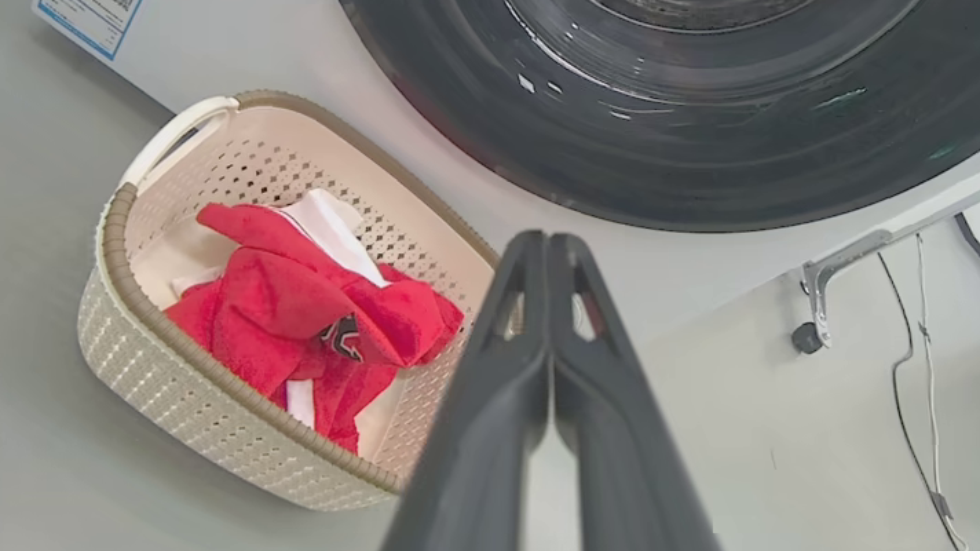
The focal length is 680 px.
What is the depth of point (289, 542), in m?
0.459
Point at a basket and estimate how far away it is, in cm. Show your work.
Pixel: (252, 149)
Opposite edges: (201, 454), (360, 136)
Span in the image = sqrt((360 - 201)^2 + (454 - 136)^2) = 356 px
Real span: about 23.6 cm
Depth = focal length * real span / span in the image = 680 * 23.6 / 356 = 45.1 cm
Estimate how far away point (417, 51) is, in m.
0.428
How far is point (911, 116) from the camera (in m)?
0.408
